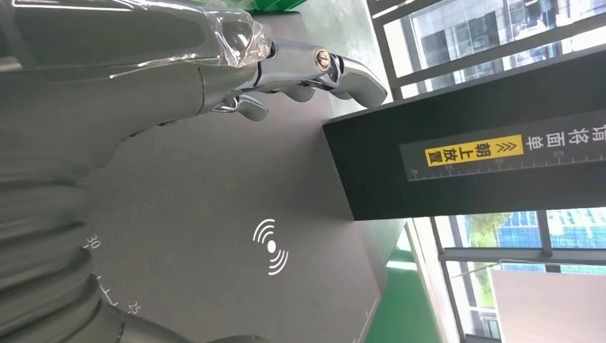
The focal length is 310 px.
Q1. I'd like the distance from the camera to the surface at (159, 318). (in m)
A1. 0.178 m.

